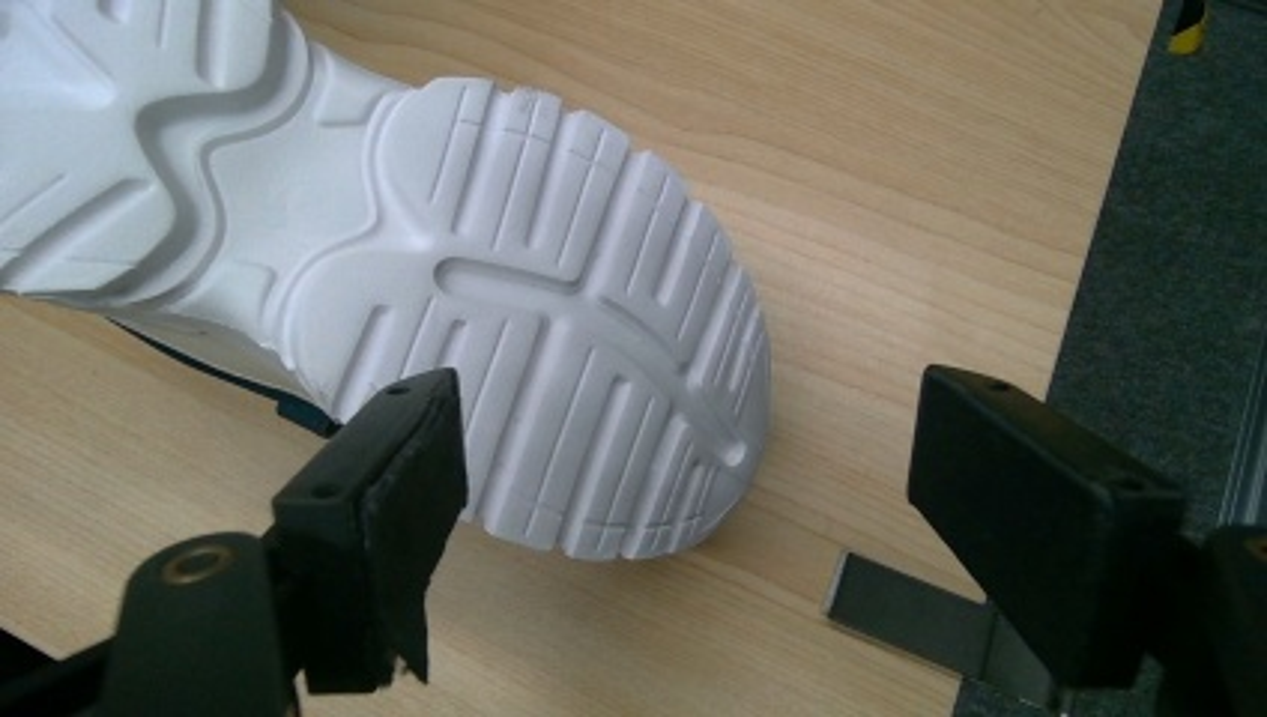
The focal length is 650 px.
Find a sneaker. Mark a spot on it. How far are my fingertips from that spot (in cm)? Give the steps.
Where the fingertips would meet: at (683, 396), depth ≈ 11.2 cm
Sneaker: at (345, 231), depth ≈ 13.8 cm
Forward = object depth − fingertip depth = 13.8 − 11.2 = 2.6 cm
Right of the fingertips ≈ -7.0 cm
Down from the fingertips ≈ -3.3 cm
Straight-line distance = √(forward² + right² + down²) = √(2.6² + (-7.0)² + (-3.3)²) = 8.2 cm
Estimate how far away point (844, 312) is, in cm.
21.7
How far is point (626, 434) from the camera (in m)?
0.15
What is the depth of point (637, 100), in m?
0.24
